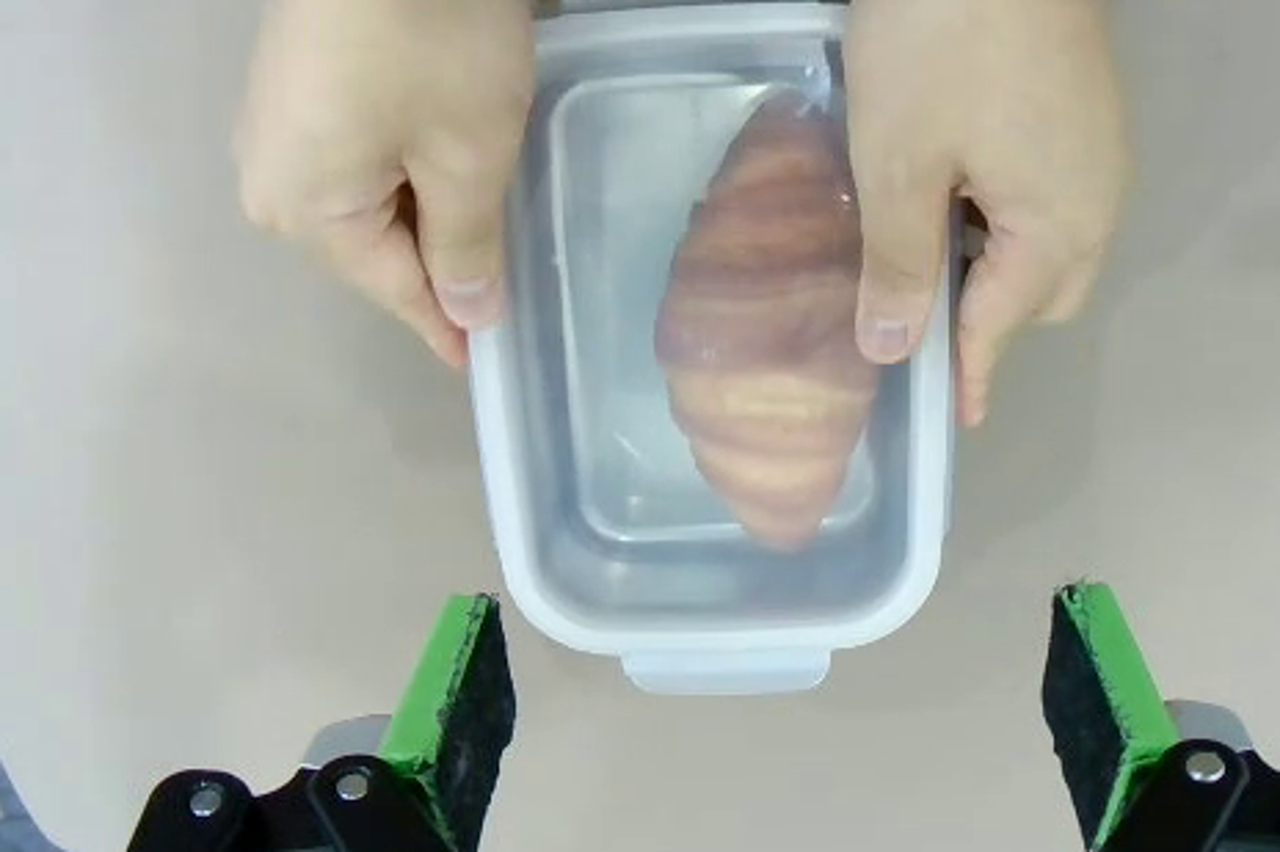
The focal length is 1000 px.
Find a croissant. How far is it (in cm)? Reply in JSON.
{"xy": [771, 321], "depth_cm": 28.2}
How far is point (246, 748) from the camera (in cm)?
39.3
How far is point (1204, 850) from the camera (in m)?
0.082
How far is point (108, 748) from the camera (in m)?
0.400
